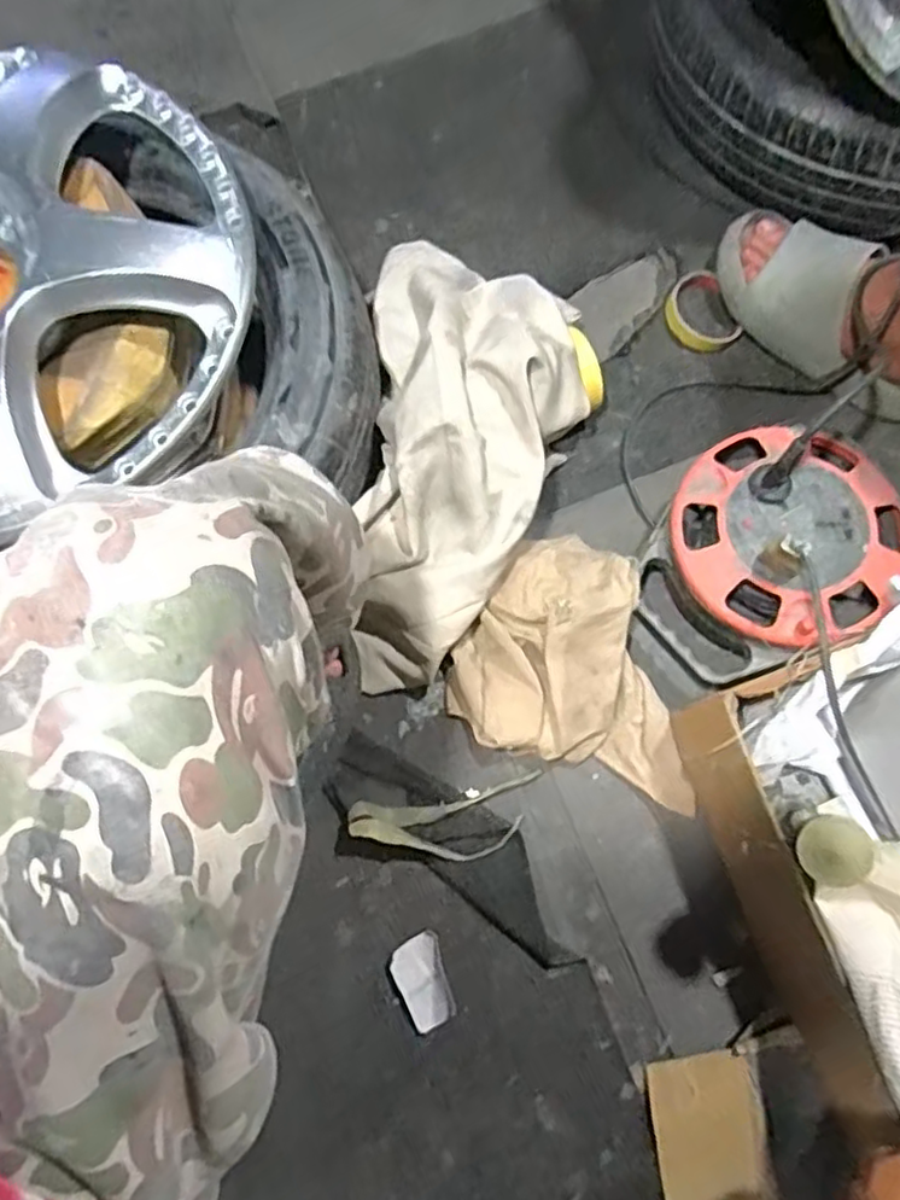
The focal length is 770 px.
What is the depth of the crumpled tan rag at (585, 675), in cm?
70.3
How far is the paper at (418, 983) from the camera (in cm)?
66.7
